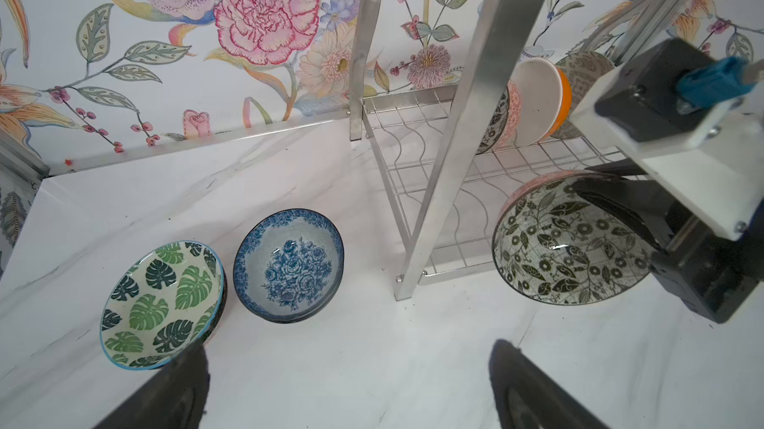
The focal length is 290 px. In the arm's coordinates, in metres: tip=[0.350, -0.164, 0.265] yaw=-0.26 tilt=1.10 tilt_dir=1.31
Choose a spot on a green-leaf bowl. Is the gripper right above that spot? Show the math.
Green-leaf bowl: at (161, 304)
Going straight down, the gripper lands at: (351, 400)
Gap right in the picture ≈ -0.215 m
Gap up in the picture ≈ 0.084 m
Picture right, in the arm's axes = (cos(yaw), sin(yaw)) = (cos(-0.26), sin(-0.26)) = (0.966, -0.257)
Picture up, in the arm's axes = (-sin(yaw), cos(yaw)) = (0.257, 0.966)
Move = gap right · picture right + gap up · picture up = -0.215 · (0.966, -0.257) + 0.084 · (0.257, 0.966) = (-0.186, 0.136) m
New position = tip + move = (0.350, -0.164) + (-0.186, 0.136) = (0.164, -0.028) m
Length of the move = √((-0.186)² + 0.136²) = 0.230 m
Lined up (within 0.02 m)? 0.230 ≥ 0.02, so no
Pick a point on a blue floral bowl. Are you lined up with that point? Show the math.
Blue floral bowl: at (289, 266)
Going straight down, the gripper lands at: (351, 400)
Gap right in the picture ≈ -0.073 m
Gap up in the picture ≈ 0.124 m
Picture right, in the arm's axes = (cos(yaw), sin(yaw)) = (cos(-0.26), sin(-0.26)) = (0.966, -0.257)
Picture up, in the arm's axes = (-sin(yaw), cos(yaw)) = (0.257, 0.966)
Move = gap right · picture right + gap up · picture up = -0.073 · (0.966, -0.257) + 0.124 · (0.257, 0.966) = (-0.039, 0.139) m
New position = tip + move = (0.350, -0.164) + (-0.039, 0.139) = (0.311, -0.025) m
Length of the move = √((-0.039)² + 0.139²) = 0.144 m
Lined up (within 0.02 m)? 0.144 ≥ 0.02, so no
